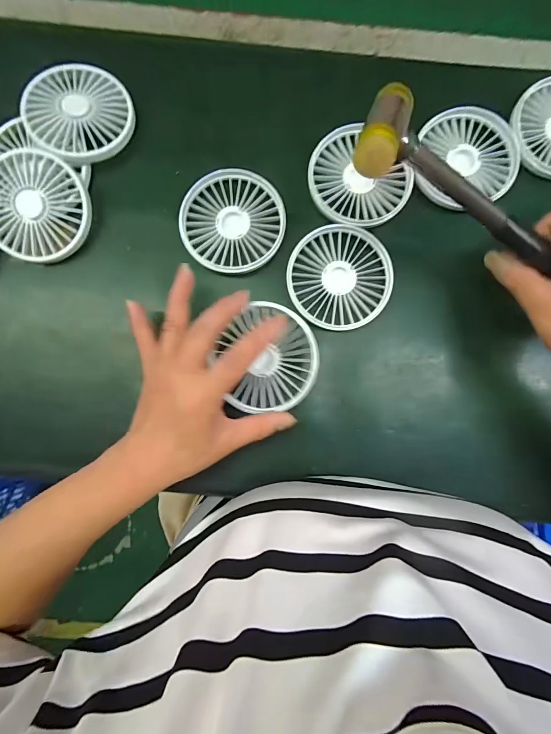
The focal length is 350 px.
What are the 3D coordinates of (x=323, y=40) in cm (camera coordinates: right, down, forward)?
(4.4, -30.0, 32.1)

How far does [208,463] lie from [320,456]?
0.319 feet

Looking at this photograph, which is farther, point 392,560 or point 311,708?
point 392,560

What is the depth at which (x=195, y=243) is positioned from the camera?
30.3 centimetres

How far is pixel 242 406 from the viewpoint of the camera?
288 millimetres

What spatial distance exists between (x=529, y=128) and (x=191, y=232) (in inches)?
12.31

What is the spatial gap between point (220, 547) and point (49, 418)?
0.203 metres

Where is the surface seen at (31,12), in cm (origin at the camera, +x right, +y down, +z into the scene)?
(-22.6, -32.9, 32.4)

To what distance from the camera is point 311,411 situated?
0.300 m

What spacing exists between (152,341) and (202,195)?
140 mm

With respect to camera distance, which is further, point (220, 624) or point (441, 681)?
point (220, 624)

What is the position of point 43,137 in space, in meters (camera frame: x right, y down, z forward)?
(-0.192, -0.190, 0.290)

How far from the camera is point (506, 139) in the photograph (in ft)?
1.002

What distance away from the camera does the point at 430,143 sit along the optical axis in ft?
1.019

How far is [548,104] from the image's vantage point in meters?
0.307

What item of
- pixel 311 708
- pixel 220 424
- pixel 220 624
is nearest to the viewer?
pixel 311 708

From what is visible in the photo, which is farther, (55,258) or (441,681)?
(55,258)

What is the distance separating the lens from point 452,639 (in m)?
0.157

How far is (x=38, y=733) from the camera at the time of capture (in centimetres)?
16.4

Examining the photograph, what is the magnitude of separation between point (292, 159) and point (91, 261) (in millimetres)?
207

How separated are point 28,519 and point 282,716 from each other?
21.7 cm

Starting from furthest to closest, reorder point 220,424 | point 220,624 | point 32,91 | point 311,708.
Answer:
1. point 32,91
2. point 220,424
3. point 220,624
4. point 311,708

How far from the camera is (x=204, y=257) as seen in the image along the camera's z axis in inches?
11.73
